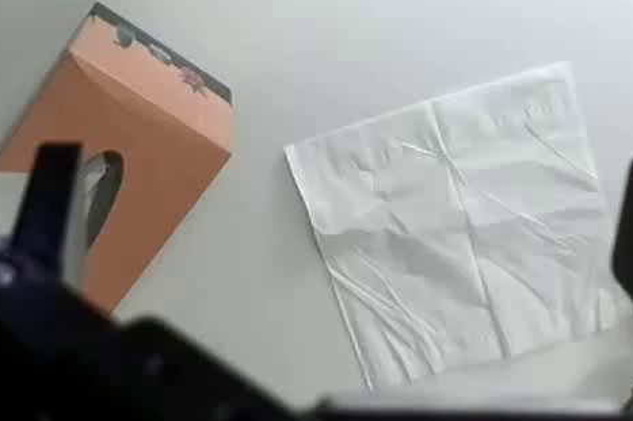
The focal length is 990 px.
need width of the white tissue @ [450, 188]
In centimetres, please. Looks like 20.6 centimetres.
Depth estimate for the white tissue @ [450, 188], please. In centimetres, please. The depth is 72.8 centimetres.
